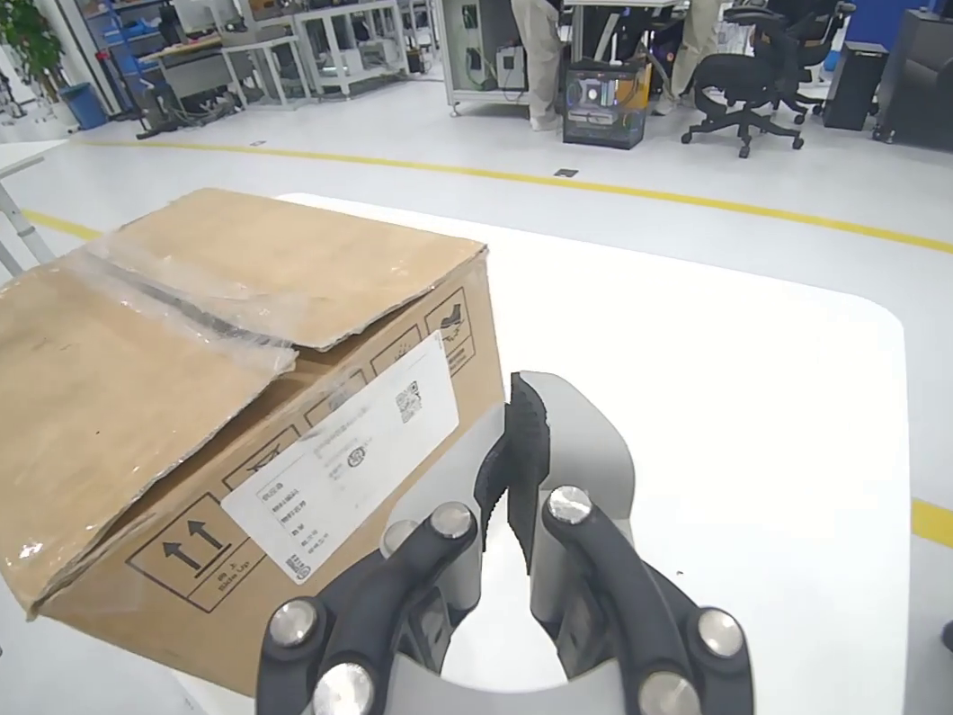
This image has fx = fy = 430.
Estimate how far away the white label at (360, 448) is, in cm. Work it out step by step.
True size: about 12.7 cm
Edge pixels: (259, 545), (447, 367)
Size in the image = sqrt((447 - 259)^2 + (545 - 367)^2) = 259 px
Depth = focal length * true size / size in the image = 430 * 12.7 / 259 = 21.1 cm
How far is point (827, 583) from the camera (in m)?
0.257
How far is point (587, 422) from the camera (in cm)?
10.5
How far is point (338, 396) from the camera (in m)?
0.192
